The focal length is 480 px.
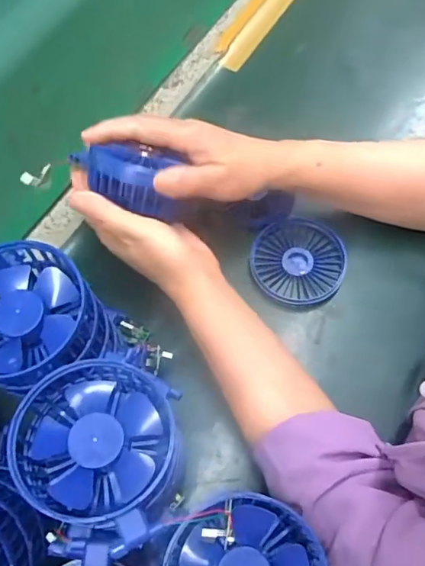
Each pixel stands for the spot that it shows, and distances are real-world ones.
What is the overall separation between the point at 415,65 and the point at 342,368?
362 mm

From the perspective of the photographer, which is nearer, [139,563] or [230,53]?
[139,563]

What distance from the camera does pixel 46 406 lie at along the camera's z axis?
28.5cm

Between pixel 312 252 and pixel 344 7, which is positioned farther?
pixel 344 7

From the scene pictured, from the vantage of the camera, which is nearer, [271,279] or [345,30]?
[271,279]

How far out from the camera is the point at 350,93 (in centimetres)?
56.0

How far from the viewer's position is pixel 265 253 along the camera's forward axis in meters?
0.468

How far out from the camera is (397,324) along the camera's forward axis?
0.449 meters

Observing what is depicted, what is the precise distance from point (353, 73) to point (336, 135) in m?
0.078

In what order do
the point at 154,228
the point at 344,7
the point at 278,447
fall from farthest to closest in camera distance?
the point at 344,7
the point at 154,228
the point at 278,447

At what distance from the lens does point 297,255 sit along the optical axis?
468 millimetres

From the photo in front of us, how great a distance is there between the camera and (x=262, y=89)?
556 millimetres

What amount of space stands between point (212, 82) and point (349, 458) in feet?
1.375

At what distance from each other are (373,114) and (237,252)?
230mm

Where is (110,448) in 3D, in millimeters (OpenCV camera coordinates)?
(-57, 92, 259)

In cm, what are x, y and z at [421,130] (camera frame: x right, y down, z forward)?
(22.3, -16.0, 54.3)

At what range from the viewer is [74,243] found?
0.471 m

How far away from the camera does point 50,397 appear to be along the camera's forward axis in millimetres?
289

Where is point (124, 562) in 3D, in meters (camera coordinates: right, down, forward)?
(-0.045, 0.144, 0.233)

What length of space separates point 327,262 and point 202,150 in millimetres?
161

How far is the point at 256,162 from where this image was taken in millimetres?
401

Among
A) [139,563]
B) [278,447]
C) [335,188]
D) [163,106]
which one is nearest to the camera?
[139,563]

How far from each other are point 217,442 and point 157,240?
178 millimetres
